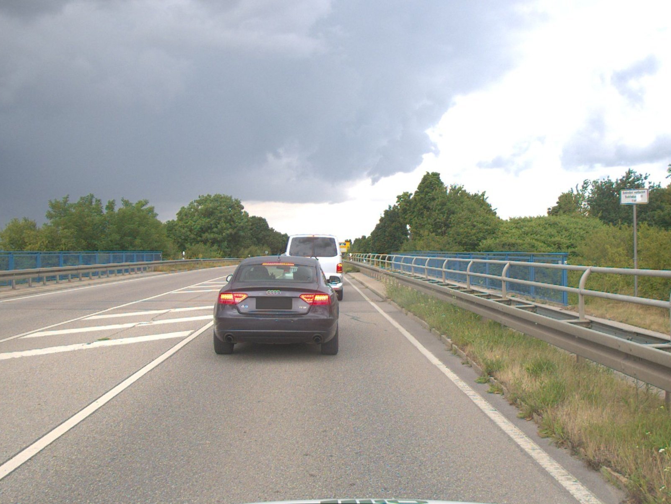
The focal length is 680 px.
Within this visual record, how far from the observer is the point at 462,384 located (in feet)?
25.5

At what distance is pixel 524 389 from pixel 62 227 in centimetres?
4205

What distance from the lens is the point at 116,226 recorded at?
147 ft

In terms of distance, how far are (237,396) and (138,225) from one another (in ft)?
136

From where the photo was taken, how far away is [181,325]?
44.9ft

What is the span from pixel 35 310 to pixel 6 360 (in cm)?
803

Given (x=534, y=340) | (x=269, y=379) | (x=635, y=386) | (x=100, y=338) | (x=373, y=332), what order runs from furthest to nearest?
(x=373, y=332)
(x=100, y=338)
(x=534, y=340)
(x=269, y=379)
(x=635, y=386)

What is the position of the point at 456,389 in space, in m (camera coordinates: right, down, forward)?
(1.35, 1.46, 7.53)

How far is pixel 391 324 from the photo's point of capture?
14.2 m

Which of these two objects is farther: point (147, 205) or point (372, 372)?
point (147, 205)

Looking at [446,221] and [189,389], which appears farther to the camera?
[446,221]

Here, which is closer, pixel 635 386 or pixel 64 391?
pixel 635 386

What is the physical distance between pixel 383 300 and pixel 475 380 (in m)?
12.7

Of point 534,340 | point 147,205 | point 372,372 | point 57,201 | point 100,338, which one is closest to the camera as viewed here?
point 372,372

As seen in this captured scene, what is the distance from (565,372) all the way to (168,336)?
7.20 m

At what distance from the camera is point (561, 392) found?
626 centimetres

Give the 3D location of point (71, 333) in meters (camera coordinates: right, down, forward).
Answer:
(-4.75, 1.40, 12.17)

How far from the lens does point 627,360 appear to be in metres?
5.88

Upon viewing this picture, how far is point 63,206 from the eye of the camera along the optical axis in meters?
44.5

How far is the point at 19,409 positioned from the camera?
6.44 metres

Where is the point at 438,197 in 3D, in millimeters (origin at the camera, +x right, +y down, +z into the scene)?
(7979, -4063, 52524)

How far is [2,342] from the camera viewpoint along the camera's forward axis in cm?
1086

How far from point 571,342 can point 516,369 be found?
717mm
